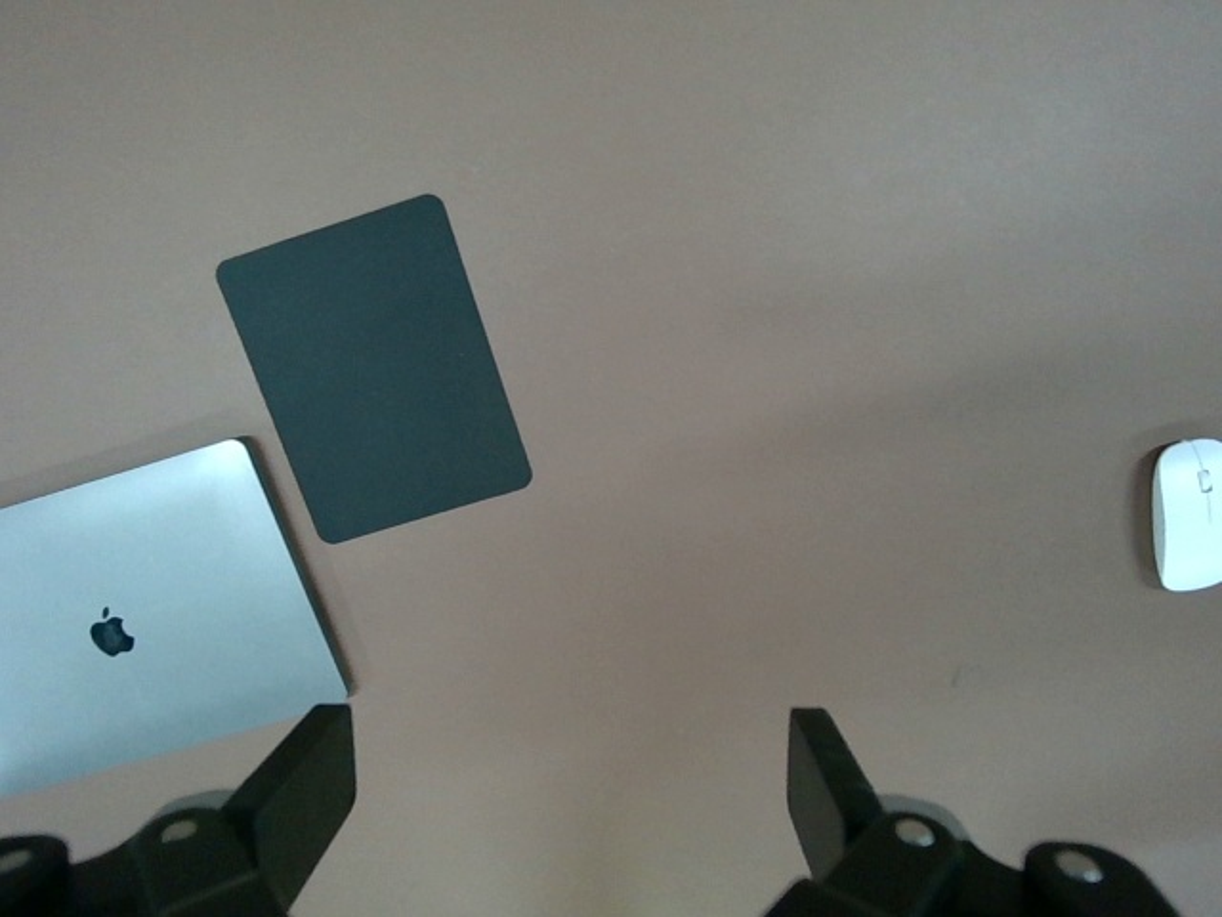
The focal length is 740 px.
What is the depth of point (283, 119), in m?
0.48
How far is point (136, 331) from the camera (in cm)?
50.4
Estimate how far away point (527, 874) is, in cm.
59.7
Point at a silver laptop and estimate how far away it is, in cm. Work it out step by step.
Pixel: (163, 631)
Edges: (101, 479), (175, 748)
Span in the image = sqrt((175 - 101)^2 + (748 - 479)^2) = 279 px
True span ≈ 21.3 cm
Depth = focal length * true span / span in the image = 740 * 21.3 / 279 = 56.5 cm
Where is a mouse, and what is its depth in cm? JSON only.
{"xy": [1186, 495], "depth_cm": 51.6}
